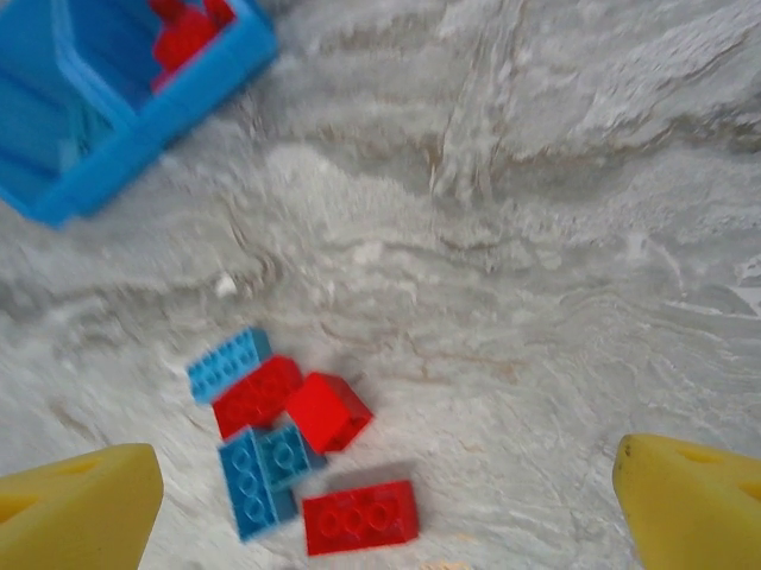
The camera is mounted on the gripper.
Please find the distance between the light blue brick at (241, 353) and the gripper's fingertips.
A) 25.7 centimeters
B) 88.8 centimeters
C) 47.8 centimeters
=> A
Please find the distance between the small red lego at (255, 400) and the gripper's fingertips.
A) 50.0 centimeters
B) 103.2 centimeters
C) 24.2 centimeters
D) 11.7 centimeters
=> C
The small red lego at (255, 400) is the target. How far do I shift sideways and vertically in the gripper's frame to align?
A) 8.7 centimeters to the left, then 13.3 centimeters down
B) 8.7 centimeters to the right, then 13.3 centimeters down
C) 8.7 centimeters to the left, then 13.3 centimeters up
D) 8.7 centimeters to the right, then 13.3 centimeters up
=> A
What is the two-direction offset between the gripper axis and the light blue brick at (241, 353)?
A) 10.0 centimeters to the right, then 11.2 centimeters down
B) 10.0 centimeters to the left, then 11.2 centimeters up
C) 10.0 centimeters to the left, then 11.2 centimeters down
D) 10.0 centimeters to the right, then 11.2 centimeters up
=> C
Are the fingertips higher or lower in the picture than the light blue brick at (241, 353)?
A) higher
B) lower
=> B
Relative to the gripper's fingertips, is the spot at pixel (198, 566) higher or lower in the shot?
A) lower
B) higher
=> A
